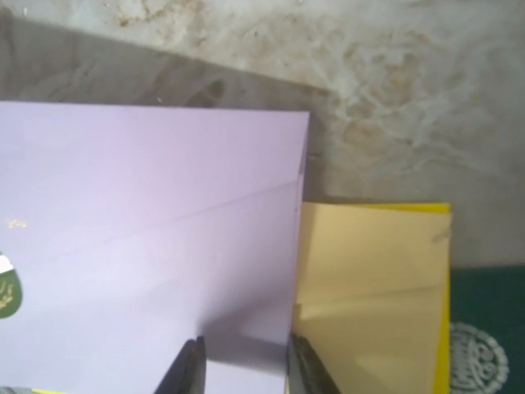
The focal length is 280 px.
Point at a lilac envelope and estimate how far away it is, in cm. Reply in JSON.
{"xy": [137, 209], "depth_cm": 9.3}
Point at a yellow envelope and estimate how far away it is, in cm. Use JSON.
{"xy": [373, 272], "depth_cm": 8.0}
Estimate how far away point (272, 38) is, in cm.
8.1
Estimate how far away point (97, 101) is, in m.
0.114
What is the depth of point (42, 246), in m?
0.104
